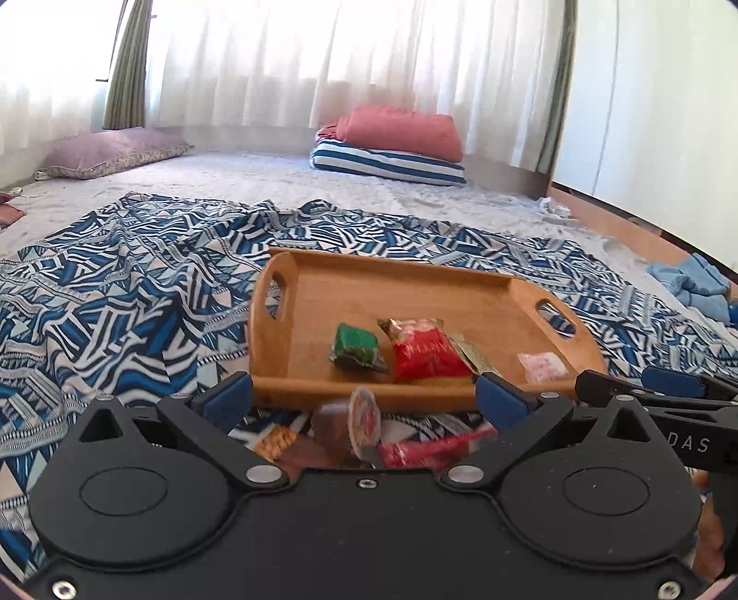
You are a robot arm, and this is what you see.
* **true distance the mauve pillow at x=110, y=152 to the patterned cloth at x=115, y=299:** 110.7 centimeters.
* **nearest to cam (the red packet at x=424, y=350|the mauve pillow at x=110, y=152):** The red packet.
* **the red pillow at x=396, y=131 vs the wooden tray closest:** The wooden tray.
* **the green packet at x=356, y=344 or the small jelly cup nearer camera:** The small jelly cup.
